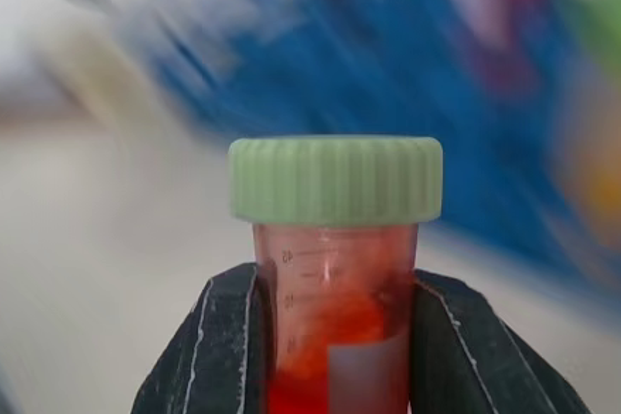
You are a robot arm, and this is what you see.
Next: overall length of the cap. (Unit: centimeters) No need to be exact. Answer in JSON.
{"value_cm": 3}
depth of the cap
(Unit: centimeters) No need to be exact. Answer in JSON.
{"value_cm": 8}
Would the cap make it through a 3cm-wide passage? Answer in JSON.
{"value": true}
